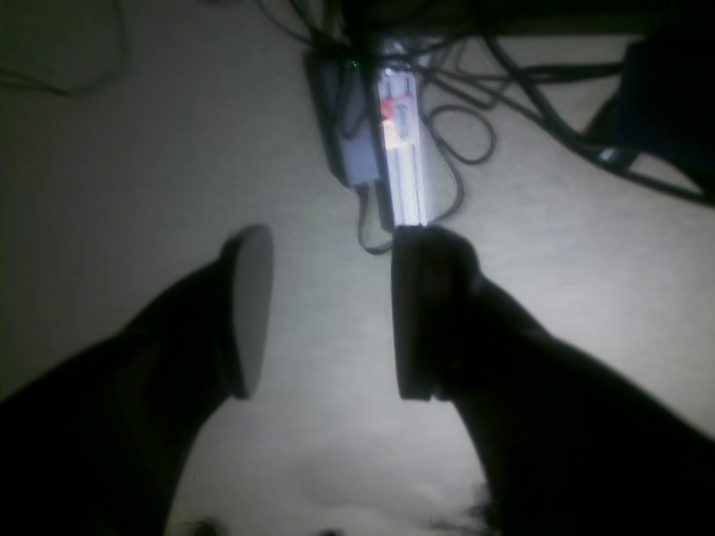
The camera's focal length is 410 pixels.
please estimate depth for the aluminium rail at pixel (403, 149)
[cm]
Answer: Looks like 66.5 centimeters.
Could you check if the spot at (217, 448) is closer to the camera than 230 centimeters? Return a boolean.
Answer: true
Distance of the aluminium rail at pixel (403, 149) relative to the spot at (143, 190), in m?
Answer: It comes to 0.437 meters.
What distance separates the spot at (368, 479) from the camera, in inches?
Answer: Looks like 44.0 inches.
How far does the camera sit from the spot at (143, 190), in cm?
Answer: Depth: 66.6 centimeters.
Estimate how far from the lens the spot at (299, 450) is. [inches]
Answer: I'd say 40.1 inches.
